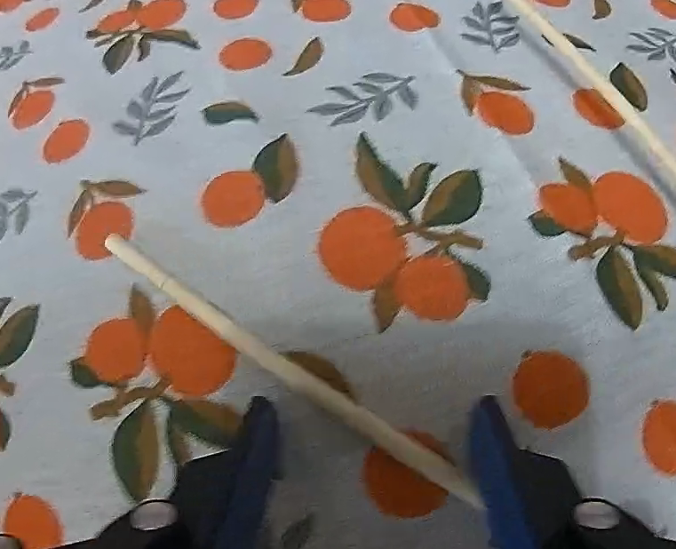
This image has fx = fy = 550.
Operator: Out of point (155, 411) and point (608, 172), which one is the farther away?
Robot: Point (608, 172) is more distant.
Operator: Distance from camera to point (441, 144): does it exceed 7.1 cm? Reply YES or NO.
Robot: YES
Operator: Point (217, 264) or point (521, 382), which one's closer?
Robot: Point (521, 382) is in front.
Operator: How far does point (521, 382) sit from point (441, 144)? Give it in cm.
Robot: I'd say 8.0 cm.
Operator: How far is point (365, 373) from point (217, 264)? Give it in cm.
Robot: 5.3 cm or so.
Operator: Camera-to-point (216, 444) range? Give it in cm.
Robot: The depth is 12.7 cm.
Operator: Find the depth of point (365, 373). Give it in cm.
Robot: About 13.4 cm.
